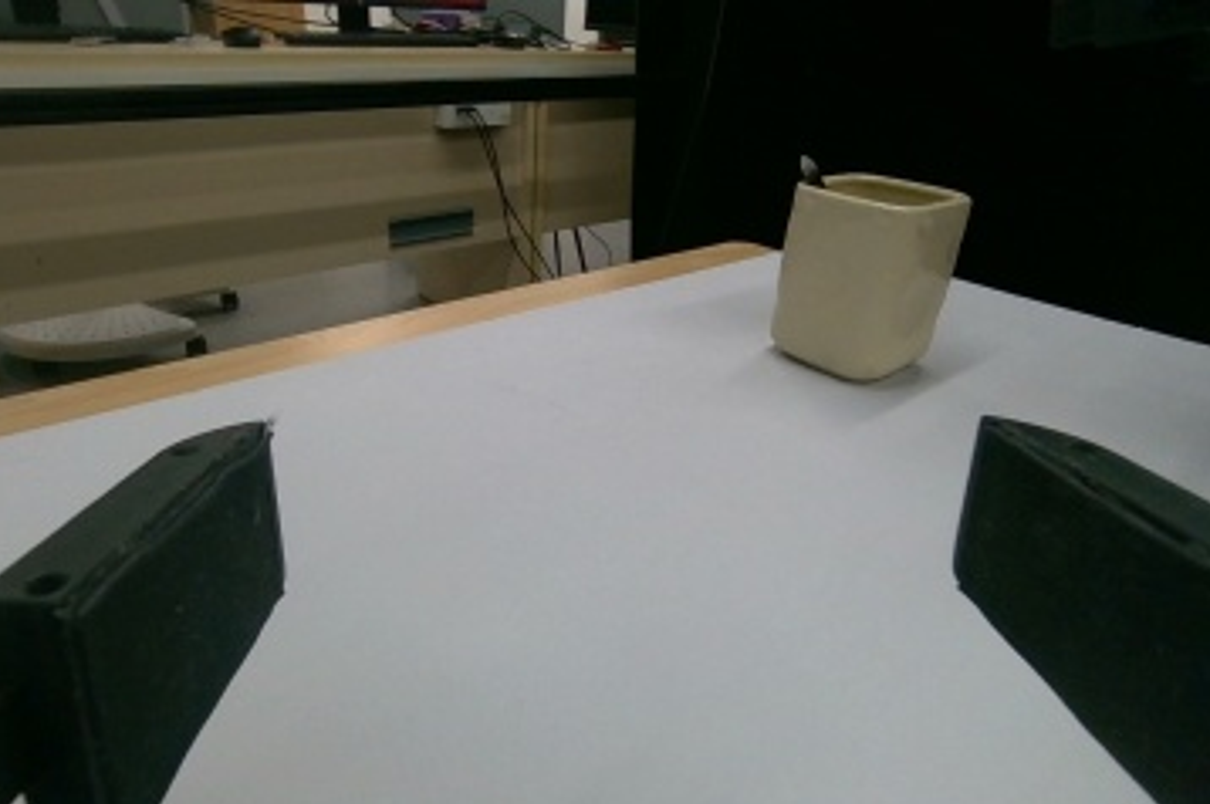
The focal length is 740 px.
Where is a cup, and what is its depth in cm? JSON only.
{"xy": [866, 282], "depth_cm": 41.4}
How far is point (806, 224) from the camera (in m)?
0.427
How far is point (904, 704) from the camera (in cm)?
23.5
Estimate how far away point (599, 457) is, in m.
0.363
